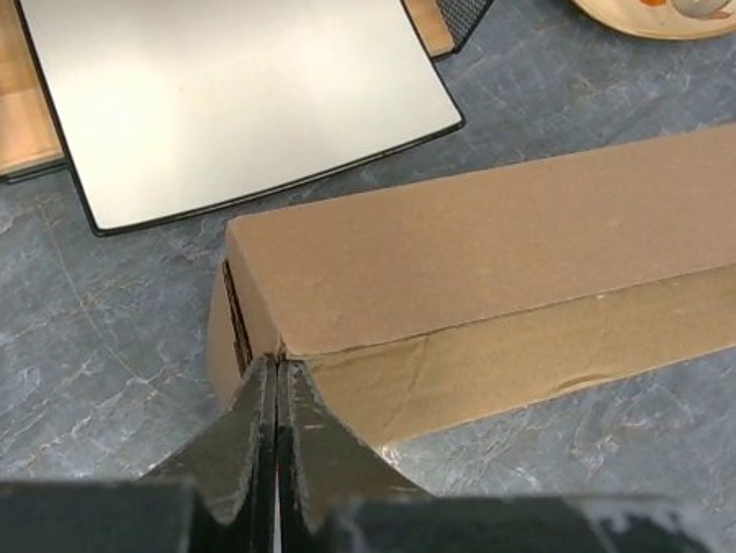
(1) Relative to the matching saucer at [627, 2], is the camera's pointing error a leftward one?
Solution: yes
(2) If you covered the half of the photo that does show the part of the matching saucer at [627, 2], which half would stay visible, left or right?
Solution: left
